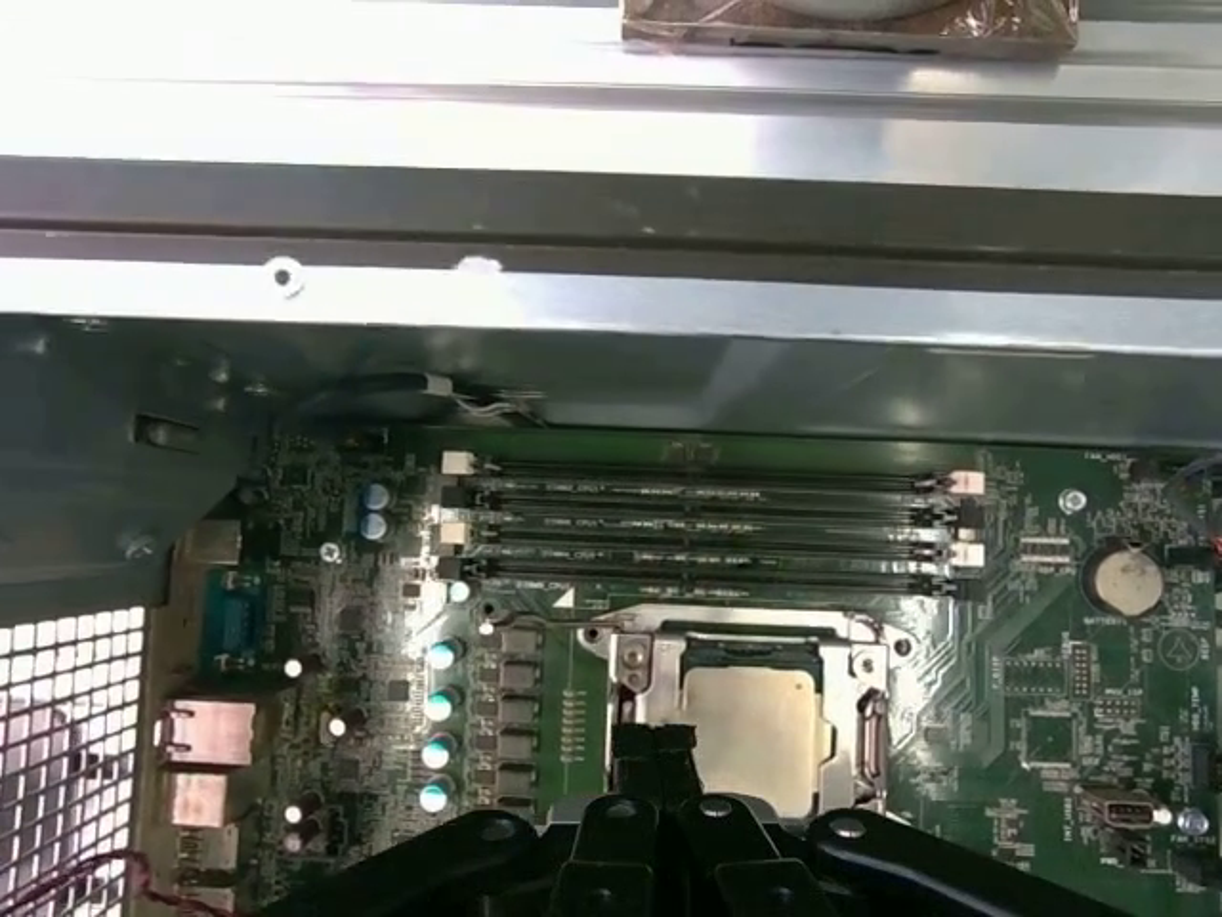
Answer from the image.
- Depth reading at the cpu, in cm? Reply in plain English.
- From the lens, the cpu is about 22.0 cm away.
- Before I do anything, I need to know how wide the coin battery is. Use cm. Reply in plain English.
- Width-wise, the coin battery comes in at 2.4 cm.
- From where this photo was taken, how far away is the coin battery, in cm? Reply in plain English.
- In this image, the depth of the coin battery is roughly 22.4 cm.
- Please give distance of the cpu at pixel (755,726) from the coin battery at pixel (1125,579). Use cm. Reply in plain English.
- Going straight from the cpu to the coin battery covers 11.9 cm.
